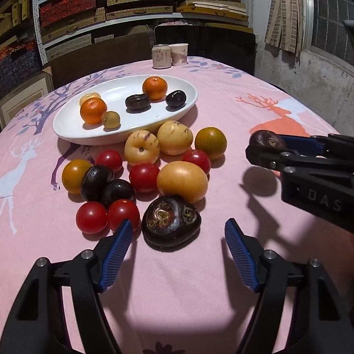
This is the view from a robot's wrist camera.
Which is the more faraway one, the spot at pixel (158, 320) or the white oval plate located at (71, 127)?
The white oval plate located at (71, 127).
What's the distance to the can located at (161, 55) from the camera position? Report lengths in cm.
Somewhere near 45 cm.
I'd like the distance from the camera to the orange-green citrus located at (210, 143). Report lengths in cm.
Its depth is about 17 cm.
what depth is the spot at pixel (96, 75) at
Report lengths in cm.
Depth: 50 cm.
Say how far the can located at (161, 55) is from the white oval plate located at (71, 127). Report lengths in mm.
About 402 mm apart.
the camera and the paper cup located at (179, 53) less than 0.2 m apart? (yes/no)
no
